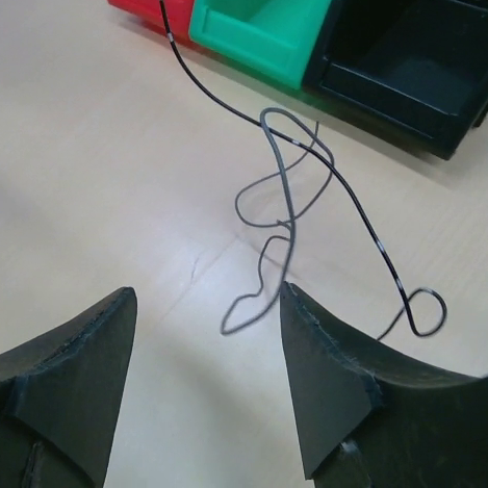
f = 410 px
The black plastic bin at [419, 60] sits 333 millimeters from the camera.
The green plastic bin at [278, 37] sits 317 millimeters from the camera.
The left/right gap between the gripper fingers and the black plastic bin at [419, 60] measures 168 millimeters right.
From the hand's current position, the green plastic bin at [278, 37] is to the right.
